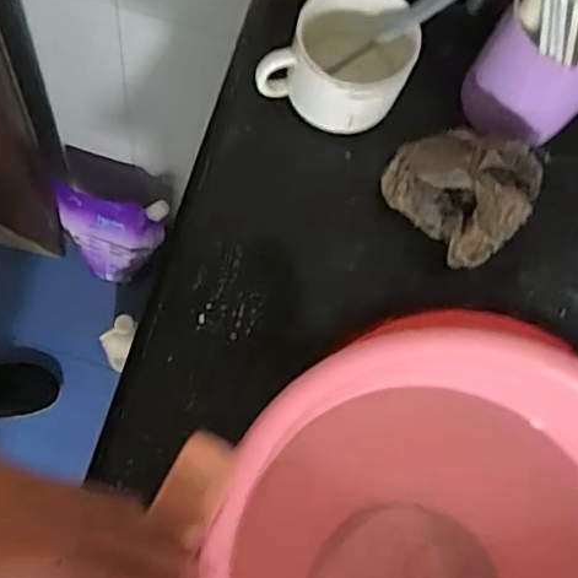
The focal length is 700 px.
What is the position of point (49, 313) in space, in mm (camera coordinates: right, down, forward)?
(-439, 45, 1234)

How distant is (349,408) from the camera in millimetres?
587

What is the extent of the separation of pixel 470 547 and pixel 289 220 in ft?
0.971

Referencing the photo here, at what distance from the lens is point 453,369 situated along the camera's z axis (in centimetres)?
53.6

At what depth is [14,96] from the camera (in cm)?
82.1

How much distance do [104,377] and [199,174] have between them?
2.441ft

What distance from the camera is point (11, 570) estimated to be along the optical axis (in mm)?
335

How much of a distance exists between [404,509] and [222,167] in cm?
31.2

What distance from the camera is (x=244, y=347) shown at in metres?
0.492

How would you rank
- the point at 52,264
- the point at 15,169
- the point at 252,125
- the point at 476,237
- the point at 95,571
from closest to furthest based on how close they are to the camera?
the point at 95,571, the point at 476,237, the point at 252,125, the point at 15,169, the point at 52,264

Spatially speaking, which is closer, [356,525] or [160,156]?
[356,525]

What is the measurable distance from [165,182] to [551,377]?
2.639ft

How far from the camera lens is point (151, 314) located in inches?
19.67

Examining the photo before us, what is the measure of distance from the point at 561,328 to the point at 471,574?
0.202m

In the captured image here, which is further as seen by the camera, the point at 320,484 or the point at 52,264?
the point at 52,264

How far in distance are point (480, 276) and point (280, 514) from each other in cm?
24.3

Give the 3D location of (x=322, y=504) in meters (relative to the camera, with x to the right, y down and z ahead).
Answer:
(0.026, 0.178, 0.572)

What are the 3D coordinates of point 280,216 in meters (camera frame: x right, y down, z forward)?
(-0.008, -0.054, 0.538)

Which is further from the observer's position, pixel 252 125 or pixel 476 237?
pixel 252 125

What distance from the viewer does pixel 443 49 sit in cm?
62.4

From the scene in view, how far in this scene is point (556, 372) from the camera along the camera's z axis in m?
0.516

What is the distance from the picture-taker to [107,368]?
1.218 m

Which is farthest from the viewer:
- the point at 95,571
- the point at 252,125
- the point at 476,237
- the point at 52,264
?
the point at 52,264
